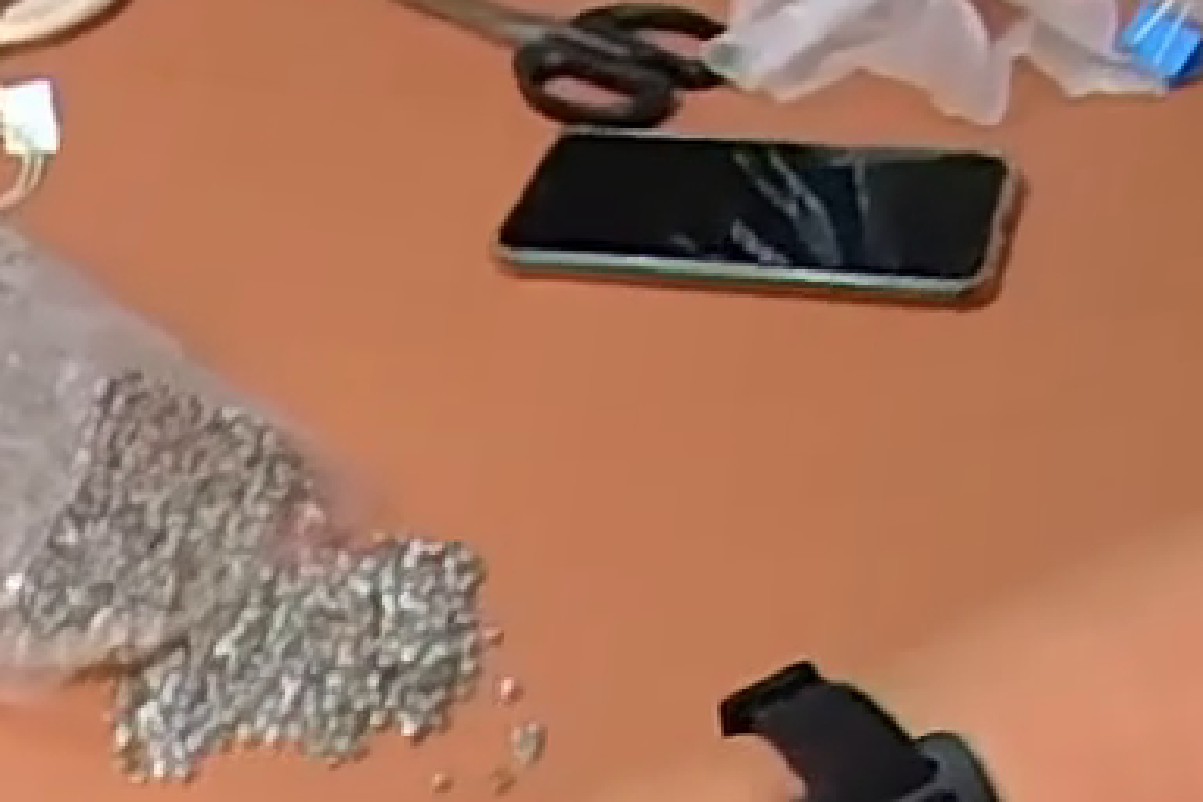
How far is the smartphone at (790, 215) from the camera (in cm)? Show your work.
Edges: (520, 195), (1013, 232)
Real size across the view ≈ 15.5 cm
Size in pixels = √((1013 − 520)² + (232 − 195)²) = 494 px
Focal length ≈ 2060 px
Distance from the camera = focal length × real size ÷ size in pixels = 2060 × 15.5 ÷ 494 = 64.6 cm
